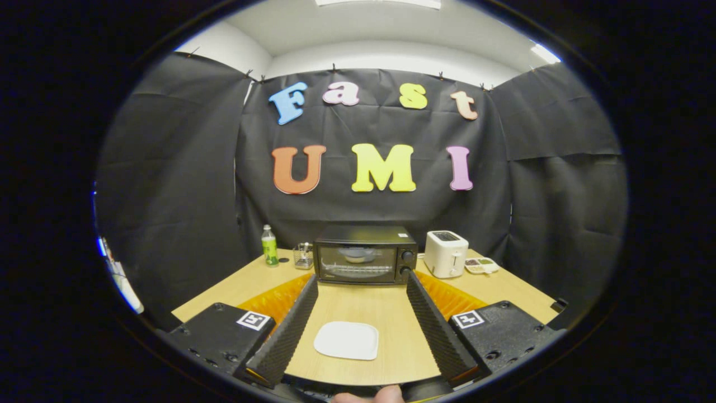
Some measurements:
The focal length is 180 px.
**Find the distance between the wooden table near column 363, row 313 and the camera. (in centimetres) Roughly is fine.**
That's 43 cm.

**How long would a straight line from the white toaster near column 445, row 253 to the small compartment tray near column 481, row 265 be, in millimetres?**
It comes to 241 mm.

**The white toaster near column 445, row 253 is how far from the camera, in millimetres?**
I'd say 573 mm.

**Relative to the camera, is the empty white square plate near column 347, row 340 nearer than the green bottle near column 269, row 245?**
yes

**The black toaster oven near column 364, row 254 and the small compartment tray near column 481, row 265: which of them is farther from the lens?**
the small compartment tray

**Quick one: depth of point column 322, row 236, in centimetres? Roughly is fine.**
60 cm or so.

